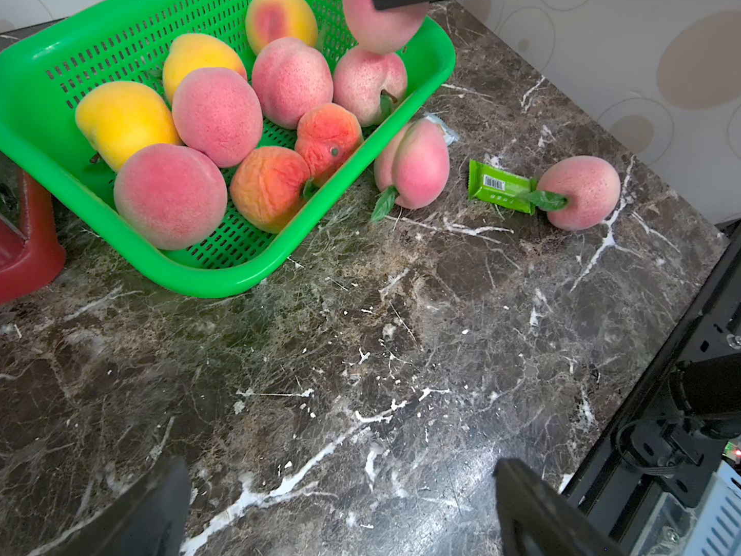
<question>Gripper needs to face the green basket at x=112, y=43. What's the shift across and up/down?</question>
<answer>202 millimeters left; 123 millimeters up.</answer>
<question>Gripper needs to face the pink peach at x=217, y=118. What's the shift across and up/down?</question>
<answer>97 millimeters left; 69 millimeters up.</answer>
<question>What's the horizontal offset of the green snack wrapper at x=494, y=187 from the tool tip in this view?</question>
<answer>180 millimeters right.</answer>
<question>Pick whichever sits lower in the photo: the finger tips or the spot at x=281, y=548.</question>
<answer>The spot at x=281, y=548.</answer>
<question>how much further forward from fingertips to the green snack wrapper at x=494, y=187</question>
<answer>Approx. 338 millimeters.</answer>
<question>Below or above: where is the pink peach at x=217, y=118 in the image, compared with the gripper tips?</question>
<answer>Above.</answer>
